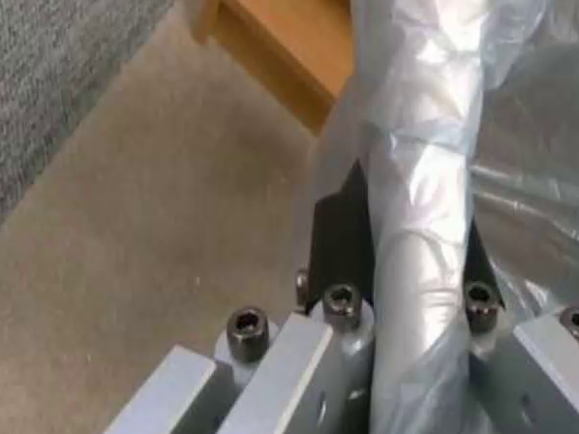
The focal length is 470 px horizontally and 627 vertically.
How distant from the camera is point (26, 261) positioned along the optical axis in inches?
14.60

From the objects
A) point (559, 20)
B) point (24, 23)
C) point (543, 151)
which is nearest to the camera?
point (559, 20)

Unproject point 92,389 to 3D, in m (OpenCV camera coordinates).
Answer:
(-0.138, 0.091, 0.359)

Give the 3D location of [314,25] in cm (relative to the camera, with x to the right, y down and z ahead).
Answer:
(2.5, -14.4, 46.8)

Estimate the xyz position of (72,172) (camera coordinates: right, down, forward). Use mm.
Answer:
(-173, -28, 400)

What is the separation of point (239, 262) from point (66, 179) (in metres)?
0.148

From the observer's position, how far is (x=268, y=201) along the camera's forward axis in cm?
46.6

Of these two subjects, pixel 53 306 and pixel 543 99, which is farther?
pixel 53 306

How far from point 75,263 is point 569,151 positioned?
13.62 inches

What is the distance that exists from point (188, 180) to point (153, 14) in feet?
0.442

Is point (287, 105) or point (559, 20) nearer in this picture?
point (559, 20)

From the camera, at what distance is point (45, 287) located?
0.370 m

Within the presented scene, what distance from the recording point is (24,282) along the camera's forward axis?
1.202 ft

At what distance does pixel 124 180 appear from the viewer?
41.6cm

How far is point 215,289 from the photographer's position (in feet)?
1.379

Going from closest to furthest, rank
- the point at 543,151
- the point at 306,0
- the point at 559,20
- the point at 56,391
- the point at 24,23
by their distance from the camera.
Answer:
the point at 559,20 < the point at 543,151 < the point at 56,391 < the point at 24,23 < the point at 306,0

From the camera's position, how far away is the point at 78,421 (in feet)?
1.150

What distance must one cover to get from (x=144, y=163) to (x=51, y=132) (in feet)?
0.238

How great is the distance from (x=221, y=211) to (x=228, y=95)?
0.095m

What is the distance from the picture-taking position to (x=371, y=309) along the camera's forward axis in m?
0.107

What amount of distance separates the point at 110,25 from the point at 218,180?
5.72 inches

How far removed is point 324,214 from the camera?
0.408ft
